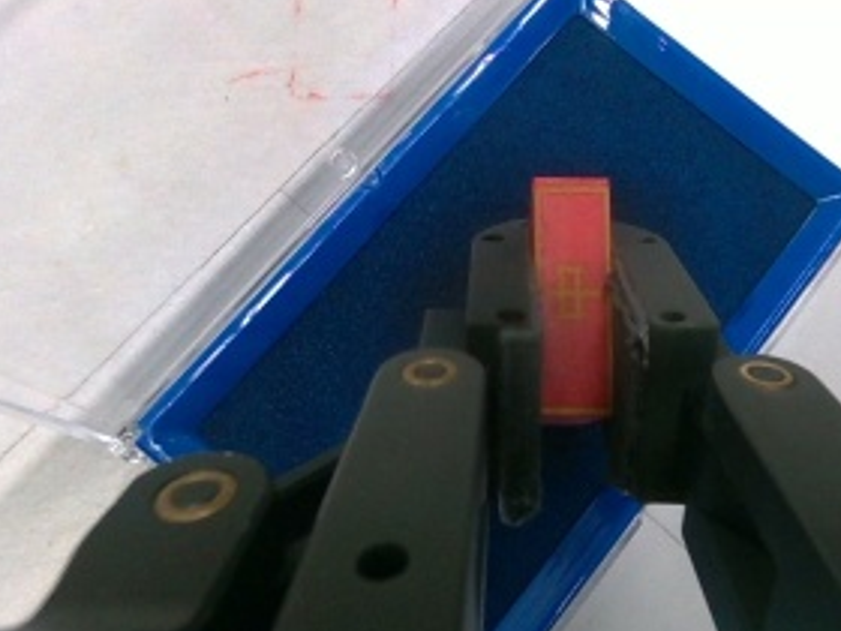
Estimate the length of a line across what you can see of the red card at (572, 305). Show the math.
Physical size ≈ 3.9 cm
Opposite edges: (570, 178), (574, 421)
Size in pixels = √((574 - 570)² + (421 - 178)²) = 243 px
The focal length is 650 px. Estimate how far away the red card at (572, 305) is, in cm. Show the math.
Depth = focal length × physical size / size in pixels = 650 × 3.9 / 243 = 10.4 cm
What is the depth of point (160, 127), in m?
0.144
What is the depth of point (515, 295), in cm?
9.3
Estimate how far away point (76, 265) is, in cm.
13.8
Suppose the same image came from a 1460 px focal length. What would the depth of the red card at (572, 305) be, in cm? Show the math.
Depth = focal length × physical size / size in pixels = 1460 × 3.9 / 243 = 23.4 cm
